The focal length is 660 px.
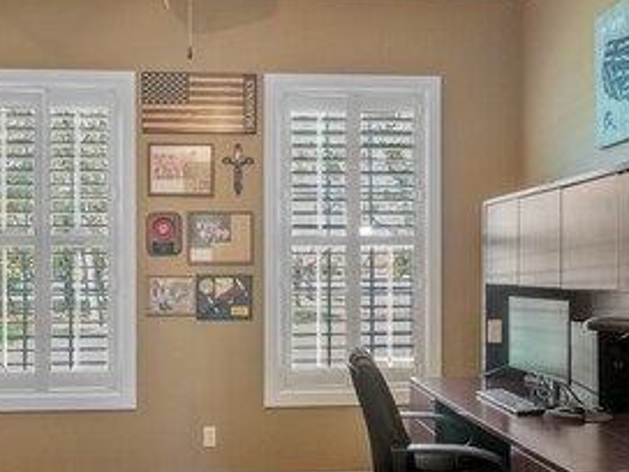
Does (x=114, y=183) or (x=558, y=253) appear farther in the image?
(x=114, y=183)

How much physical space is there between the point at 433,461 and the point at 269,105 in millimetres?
2266

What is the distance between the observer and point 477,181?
13.6 ft

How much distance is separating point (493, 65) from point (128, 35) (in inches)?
87.1

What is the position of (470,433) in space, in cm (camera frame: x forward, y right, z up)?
(301, 71, -91)

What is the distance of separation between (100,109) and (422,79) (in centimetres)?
193

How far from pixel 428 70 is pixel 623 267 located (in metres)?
2.21

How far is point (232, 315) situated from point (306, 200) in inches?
32.3

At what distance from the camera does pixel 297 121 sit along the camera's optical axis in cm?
401

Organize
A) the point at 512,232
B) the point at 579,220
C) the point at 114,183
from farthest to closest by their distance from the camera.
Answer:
the point at 114,183 > the point at 512,232 > the point at 579,220

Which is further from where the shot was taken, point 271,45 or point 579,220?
point 271,45

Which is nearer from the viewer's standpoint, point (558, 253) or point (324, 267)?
point (558, 253)

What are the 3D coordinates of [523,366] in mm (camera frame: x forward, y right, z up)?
(3335, 1042, -665)

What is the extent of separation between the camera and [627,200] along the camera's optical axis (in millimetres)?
2245

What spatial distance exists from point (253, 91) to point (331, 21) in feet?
2.10

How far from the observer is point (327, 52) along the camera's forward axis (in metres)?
4.05

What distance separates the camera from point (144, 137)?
3866 mm

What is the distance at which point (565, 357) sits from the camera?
2949 mm

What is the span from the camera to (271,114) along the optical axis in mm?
3956

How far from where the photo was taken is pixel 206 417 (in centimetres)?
381

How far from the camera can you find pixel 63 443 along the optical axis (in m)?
3.69

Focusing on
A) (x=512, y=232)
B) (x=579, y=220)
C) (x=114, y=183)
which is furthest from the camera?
(x=114, y=183)

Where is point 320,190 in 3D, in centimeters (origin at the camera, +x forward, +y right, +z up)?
(400, 2, 26)
